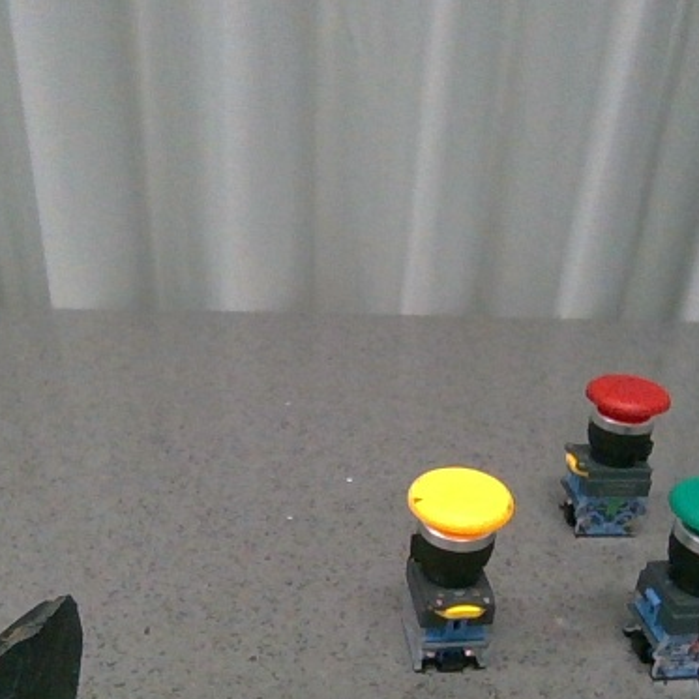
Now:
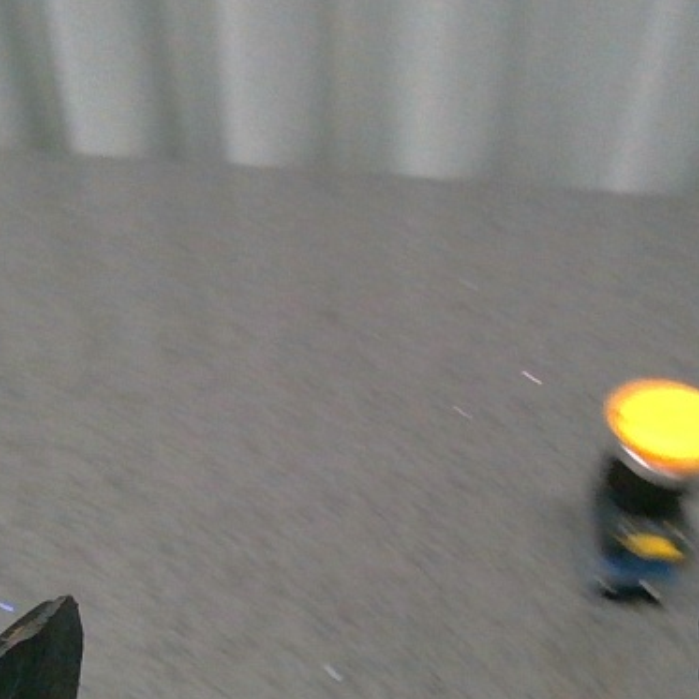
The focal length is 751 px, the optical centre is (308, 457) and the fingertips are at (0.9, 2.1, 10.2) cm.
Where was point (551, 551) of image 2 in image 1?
[381, 633]
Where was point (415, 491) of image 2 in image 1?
[251, 595]
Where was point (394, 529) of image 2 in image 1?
[234, 632]
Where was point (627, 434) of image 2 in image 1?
[425, 514]
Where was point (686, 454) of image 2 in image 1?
[475, 523]
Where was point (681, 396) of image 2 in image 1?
[463, 474]
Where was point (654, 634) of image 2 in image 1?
[480, 695]
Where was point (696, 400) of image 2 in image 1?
[476, 476]
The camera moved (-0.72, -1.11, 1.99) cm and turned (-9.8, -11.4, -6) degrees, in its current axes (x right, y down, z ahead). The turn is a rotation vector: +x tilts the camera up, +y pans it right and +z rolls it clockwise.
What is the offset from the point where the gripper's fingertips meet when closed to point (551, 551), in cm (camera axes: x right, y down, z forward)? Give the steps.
Match in image 1: (381, 633)
Lens distortion: small
With the camera's turn undone = (381, 633) rotated by (9.8, 11.4, 6) degrees = (520, 520)
Shift in x = 520 − 551 = -31 px
Pixels from centre = 520 − 308 = 212 px
Depth = (focal length × move right − pixels from centre × move ahead) ÷ shift = (751 × (-0.72) − 212 × 1.99) ÷ (-31) = (-540.72 − 421.88) ÷ (-31) = -962.6 ÷ (-31) = 31.1 cm
Right of the camera = (x − centre x) × depth ÷ focal length = (551 − 308) × 31.1 ÷ 751 = 10.1 cm
Down from the camera = (y − centre y) × depth ÷ focal length = (551 − 457) × 31.1 ÷ 751 = 3.9 cm
Offset = (right, down, depth) − fingertips = (10.1, 3.9, 31.1) − (0.9, 2.1, 10.2) = (9.2, 1.8, 20.9) cm
Would closing now pinch that exact spot? no
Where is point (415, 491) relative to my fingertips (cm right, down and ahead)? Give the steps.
Match in image 1: (251, 595)
Lens distortion: small
With the camera's turn undone = (251, 595) rotated by (9.8, 11.4, 6) degrees = (394, 466)
Shift in y = 466 − 491 = -25 px
Pixels from centre = 466 − 457 = 9 px
Depth = (focal length × move down − pixels from centre × move ahead) ÷ shift = (751 × (-1.11) − 9 × 1.99) ÷ (-25) = (-833.61 − 17.91) ÷ (-25) = -851.52 ÷ (-25) = 34.1 cm
Right of the camera = (x − centre x) × depth ÷ focal length = (415 − 308) × 34.1 ÷ 751 = 4.9 cm
Down from the camera = (y − centre y) × depth ÷ focal length = (491 − 457) × 34.1 ÷ 751 = 1.5 cm
Offset = (right, down, depth) − fingertips = (4.9, 1.5, 34.1) − (0.9, 2.1, 10.2) = (4.0, -0.6, 23.9) cm
Would closing now pinch that exact spot? no
